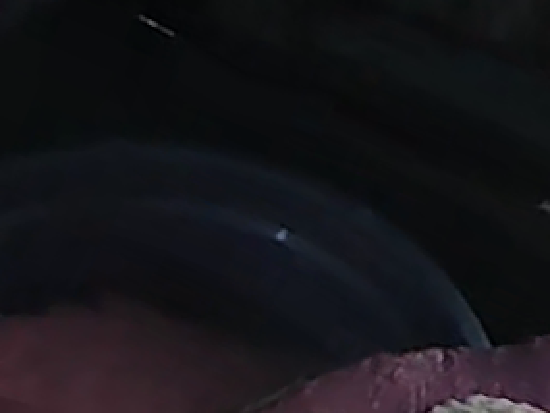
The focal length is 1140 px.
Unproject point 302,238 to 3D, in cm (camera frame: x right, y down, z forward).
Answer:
(1.7, 2.2, 77.4)

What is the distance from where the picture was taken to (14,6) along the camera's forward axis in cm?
77.4

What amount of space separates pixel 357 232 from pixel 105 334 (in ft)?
0.63

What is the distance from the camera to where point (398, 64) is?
3.263 ft

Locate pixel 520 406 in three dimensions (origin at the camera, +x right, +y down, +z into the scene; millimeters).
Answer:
(130, 107, 621)

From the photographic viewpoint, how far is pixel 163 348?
0.80 m

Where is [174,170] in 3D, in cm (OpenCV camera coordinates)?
(-6.9, -2.4, 78.4)

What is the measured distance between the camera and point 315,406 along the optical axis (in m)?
0.61

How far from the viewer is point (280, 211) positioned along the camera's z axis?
77.8 cm

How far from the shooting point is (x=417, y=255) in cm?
72.6

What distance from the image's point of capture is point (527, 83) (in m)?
0.95

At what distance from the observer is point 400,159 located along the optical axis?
1028 mm

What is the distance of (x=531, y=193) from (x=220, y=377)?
1.132 ft

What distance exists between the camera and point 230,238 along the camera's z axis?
0.79 metres
